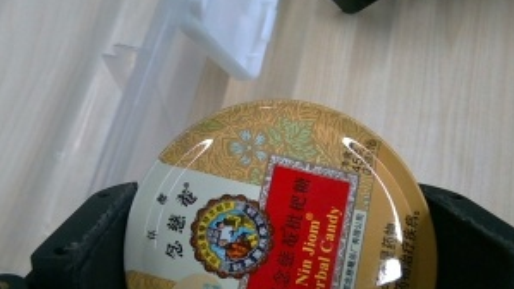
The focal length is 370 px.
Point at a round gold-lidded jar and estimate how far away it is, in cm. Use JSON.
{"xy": [279, 246], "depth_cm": 8.0}
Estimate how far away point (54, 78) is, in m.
0.243
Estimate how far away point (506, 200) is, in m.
0.229
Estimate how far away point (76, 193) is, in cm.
22.2
